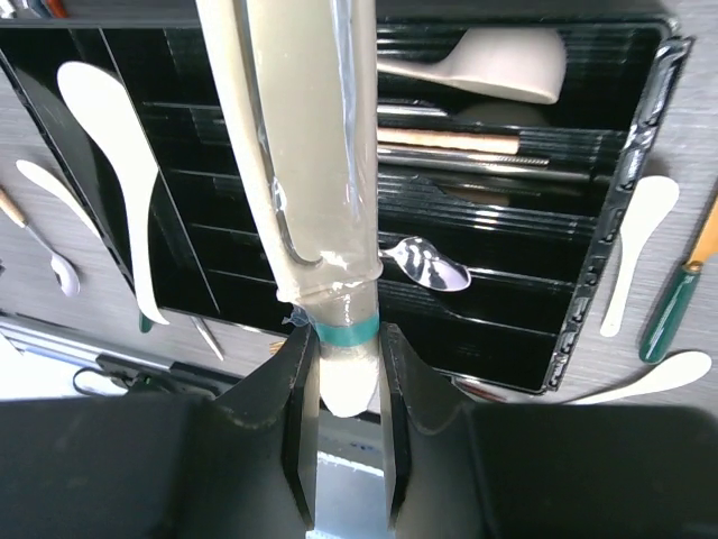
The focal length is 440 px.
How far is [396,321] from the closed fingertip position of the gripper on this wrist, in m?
0.184

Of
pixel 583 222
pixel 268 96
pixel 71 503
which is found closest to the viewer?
pixel 71 503

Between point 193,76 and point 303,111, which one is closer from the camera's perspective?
point 303,111

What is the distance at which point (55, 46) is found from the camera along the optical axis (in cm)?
24.1

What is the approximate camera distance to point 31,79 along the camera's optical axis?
25.0cm

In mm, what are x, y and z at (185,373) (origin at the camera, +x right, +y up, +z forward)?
(-220, -131, 550)

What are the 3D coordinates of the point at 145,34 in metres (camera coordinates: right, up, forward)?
(-0.115, 0.126, 0.233)

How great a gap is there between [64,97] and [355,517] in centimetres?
69.0

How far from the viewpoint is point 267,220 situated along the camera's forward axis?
0.338 feet

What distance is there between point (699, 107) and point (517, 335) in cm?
15.2

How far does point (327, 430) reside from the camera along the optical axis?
52.9 cm

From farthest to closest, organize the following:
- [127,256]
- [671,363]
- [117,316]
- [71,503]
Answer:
[117,316]
[127,256]
[671,363]
[71,503]

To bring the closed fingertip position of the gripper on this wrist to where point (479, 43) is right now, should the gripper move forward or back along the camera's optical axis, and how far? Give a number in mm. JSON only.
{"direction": "forward", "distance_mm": 19}

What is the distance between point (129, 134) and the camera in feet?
0.880

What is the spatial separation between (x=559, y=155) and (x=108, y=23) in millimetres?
227

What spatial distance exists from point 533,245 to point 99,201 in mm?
293

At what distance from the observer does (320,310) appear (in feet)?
0.399

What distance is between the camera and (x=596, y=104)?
0.641ft

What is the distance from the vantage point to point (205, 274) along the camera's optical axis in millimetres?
325

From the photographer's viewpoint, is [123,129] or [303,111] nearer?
[303,111]

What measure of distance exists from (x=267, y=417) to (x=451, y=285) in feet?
0.708

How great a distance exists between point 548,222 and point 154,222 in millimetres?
270

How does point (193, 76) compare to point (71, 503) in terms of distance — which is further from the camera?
point (193, 76)

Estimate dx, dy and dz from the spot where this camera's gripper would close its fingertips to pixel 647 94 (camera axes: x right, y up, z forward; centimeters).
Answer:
(10.4, 7.9, 0.3)

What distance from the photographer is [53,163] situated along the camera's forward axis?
0.366m

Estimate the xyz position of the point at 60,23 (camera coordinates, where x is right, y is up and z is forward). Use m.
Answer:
(-0.146, 0.120, 0.212)

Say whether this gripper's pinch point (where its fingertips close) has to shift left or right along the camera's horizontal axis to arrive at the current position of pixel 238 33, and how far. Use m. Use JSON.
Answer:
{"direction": "left", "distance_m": 0.019}
